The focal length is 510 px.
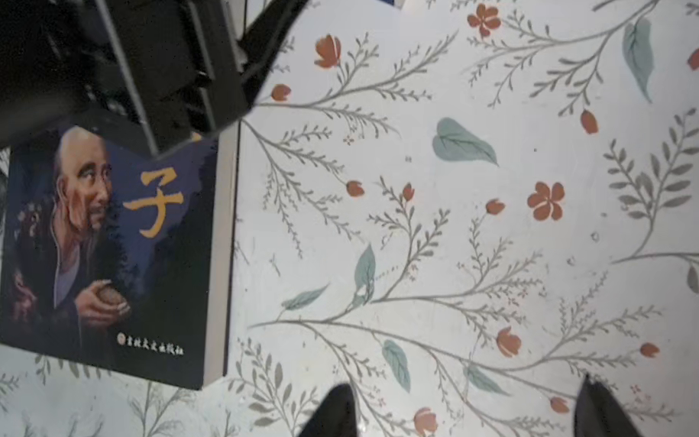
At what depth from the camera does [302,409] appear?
28.2cm

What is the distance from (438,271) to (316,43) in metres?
0.121

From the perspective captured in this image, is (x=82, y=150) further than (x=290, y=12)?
Yes

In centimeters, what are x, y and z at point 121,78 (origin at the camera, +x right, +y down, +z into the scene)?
(-6.4, -3.9, 16.5)

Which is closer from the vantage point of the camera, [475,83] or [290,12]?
[290,12]

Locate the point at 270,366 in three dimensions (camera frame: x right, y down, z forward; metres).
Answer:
(-0.035, 0.066, 0.289)

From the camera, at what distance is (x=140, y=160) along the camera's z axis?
30.0 centimetres

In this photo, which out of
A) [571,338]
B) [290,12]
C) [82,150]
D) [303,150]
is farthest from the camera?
[82,150]

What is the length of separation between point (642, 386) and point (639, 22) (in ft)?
0.461

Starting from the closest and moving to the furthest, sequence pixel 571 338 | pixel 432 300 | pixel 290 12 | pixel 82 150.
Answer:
pixel 290 12 < pixel 571 338 < pixel 432 300 < pixel 82 150

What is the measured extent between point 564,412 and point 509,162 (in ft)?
0.332

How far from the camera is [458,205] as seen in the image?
0.232m

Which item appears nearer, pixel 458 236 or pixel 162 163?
pixel 458 236

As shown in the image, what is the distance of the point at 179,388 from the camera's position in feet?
1.041

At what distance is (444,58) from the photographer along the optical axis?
8.95 inches

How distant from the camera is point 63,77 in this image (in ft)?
0.538

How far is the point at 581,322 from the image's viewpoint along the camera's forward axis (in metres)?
0.211

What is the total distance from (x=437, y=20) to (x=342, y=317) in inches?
5.51

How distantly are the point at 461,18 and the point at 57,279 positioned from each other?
25.4cm

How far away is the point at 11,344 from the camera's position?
35.3cm

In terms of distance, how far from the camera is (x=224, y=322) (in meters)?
0.296

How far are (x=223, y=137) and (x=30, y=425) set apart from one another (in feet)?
0.678

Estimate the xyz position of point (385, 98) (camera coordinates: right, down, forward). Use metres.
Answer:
(0.017, -0.053, 0.244)
